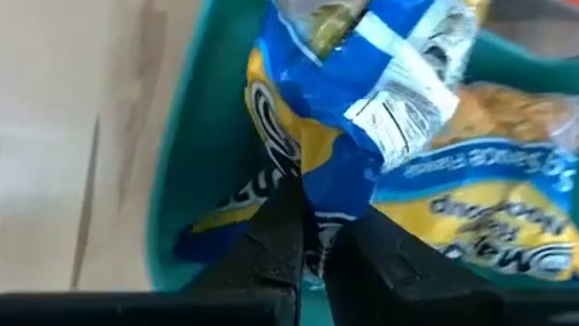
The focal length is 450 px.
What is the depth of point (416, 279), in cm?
6.1
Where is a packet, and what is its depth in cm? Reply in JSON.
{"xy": [477, 197], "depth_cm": 18.1}
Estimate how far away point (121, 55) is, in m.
0.190
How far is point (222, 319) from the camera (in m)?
0.037
